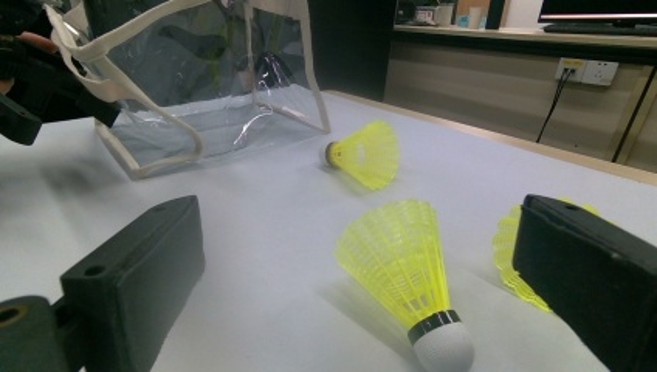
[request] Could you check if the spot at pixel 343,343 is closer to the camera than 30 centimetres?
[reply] Yes
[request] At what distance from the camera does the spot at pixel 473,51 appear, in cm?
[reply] 140.0
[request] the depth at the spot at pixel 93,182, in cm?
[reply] 32.8
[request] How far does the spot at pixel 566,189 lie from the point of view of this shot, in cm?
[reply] 32.3
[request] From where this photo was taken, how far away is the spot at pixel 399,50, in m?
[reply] 1.632
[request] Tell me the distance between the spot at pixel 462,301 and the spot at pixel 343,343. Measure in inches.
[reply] 3.1
